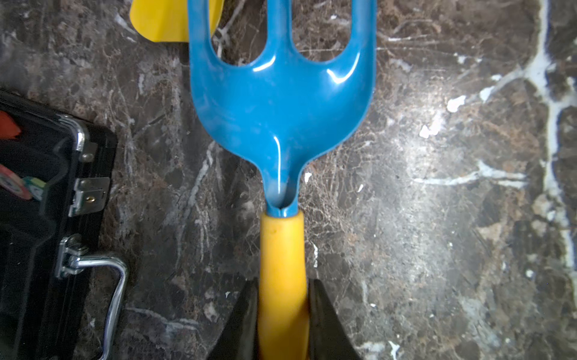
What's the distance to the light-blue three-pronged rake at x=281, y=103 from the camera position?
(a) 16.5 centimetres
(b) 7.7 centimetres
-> b
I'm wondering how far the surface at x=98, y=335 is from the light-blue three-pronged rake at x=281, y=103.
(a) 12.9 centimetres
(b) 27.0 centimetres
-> b
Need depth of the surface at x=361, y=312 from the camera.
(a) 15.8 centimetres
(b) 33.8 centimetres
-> a
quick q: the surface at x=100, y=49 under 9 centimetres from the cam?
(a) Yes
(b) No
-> b
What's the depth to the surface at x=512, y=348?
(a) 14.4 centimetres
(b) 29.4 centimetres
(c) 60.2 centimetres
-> a
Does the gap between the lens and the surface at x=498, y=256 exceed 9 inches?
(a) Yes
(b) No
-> b
